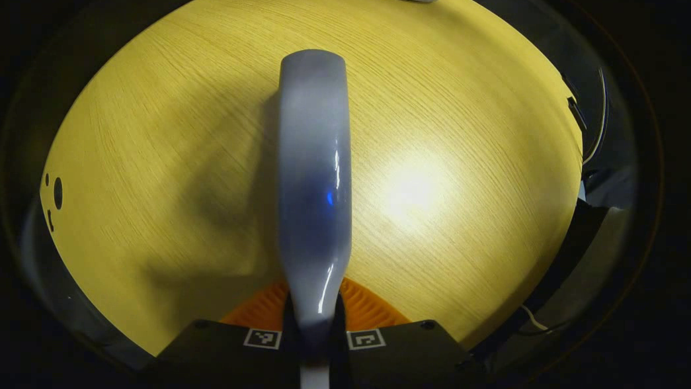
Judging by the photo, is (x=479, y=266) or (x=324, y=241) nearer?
(x=324, y=241)

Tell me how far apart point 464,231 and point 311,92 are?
0.167 metres

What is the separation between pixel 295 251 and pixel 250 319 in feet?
0.150

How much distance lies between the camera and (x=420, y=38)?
0.141 metres

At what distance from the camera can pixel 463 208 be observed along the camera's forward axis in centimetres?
15.9

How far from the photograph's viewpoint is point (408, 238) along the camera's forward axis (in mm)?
153

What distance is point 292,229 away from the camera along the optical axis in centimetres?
8.3

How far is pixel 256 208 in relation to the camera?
0.440 feet

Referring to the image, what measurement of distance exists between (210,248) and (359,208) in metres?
0.116

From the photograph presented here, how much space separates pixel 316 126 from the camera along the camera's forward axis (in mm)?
81

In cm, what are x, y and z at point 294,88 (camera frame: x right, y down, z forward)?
(-2.1, -5.3, 8.1)

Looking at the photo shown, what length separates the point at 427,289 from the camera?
6.33 inches

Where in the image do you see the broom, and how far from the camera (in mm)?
(315, 171), 81 mm

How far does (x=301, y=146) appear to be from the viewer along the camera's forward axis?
3.18 inches

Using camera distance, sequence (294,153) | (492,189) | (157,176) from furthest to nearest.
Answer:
(492,189), (157,176), (294,153)

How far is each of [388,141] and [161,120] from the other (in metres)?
0.182

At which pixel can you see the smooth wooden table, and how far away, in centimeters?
(158, 138), 11.3 centimeters

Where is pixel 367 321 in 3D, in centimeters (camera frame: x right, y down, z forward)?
(1.2, 6.6, 8.0)

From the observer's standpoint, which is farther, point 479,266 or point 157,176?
point 479,266
